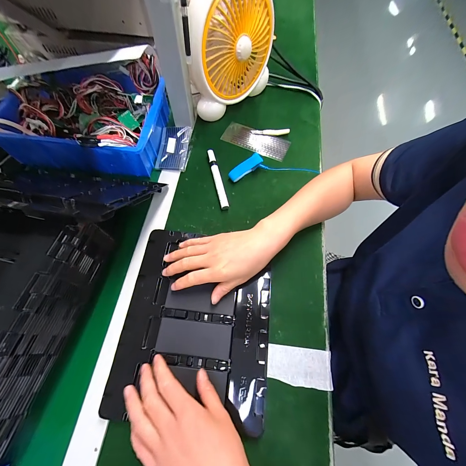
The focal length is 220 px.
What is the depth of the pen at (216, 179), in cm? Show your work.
Opposite edges: (210, 149), (225, 210)
Actual size across the view ≈ 12.9 cm
Apparent size = √((225 - 210)² + (210 - 149)²) = 63 px
Depth = focal length × actual size / apparent size = 220 × 12.9 / 63 = 45.0 cm
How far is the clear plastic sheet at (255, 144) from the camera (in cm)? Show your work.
Opposite edges: (224, 131), (287, 151)
Actual size across the view ≈ 15.3 cm
Apparent size = √((287 - 224)² + (151 - 131)²) = 66 px
Depth = focal length × actual size / apparent size = 220 × 15.3 / 66 = 51.0 cm
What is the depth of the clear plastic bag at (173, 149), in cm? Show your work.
Opposite edges: (179, 127), (169, 170)
Actual size across the view ≈ 9.6 cm
Apparent size = √((179 - 169)² + (170 - 127)²) = 44 px
Depth = focal length × actual size / apparent size = 220 × 9.6 / 44 = 48.0 cm
